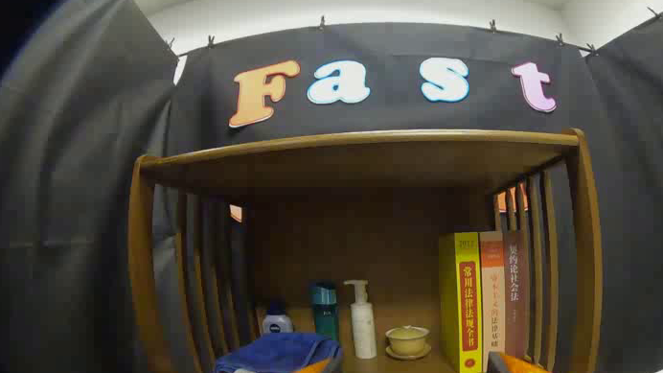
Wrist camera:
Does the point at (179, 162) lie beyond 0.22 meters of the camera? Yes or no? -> Yes
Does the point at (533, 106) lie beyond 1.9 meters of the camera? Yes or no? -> No
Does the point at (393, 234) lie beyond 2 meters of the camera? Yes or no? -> No
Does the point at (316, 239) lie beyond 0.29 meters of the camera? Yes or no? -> Yes
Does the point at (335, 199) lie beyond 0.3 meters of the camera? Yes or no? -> Yes
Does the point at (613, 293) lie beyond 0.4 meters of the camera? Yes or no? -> Yes
